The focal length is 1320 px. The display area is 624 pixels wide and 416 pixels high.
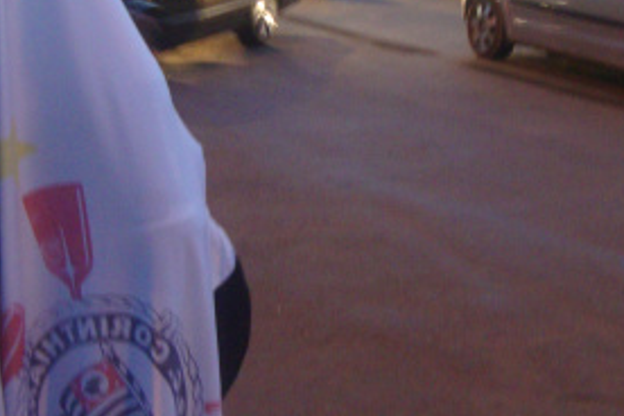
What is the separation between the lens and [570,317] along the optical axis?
557 centimetres

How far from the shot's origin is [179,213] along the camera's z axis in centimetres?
199

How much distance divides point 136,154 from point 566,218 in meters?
5.45

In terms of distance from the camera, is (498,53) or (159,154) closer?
(159,154)

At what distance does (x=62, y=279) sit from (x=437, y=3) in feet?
56.2

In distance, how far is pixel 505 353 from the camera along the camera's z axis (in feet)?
16.9

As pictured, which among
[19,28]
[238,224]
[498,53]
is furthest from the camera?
[498,53]

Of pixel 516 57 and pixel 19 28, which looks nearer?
pixel 19 28

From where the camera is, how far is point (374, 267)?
6203 mm

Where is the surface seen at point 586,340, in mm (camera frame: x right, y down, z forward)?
(1099, 528, 5311)

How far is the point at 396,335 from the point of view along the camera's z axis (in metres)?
5.33

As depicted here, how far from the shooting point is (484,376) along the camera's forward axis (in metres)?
4.92

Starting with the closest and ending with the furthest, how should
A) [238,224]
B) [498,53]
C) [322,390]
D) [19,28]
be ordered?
[19,28] → [322,390] → [238,224] → [498,53]

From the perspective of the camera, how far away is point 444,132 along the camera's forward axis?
30.7 feet

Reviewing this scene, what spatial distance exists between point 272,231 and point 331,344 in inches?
62.7

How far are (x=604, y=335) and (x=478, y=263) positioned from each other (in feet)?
3.42

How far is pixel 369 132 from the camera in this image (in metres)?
9.32

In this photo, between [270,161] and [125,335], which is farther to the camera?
[270,161]

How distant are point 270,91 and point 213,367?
892 centimetres

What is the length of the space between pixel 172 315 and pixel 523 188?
19.5ft

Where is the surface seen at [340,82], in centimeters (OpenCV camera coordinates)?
(25, -110, 1147)

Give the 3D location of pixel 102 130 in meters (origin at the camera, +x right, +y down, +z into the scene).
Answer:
(-0.31, -0.11, 1.92)

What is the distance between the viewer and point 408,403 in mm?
4675
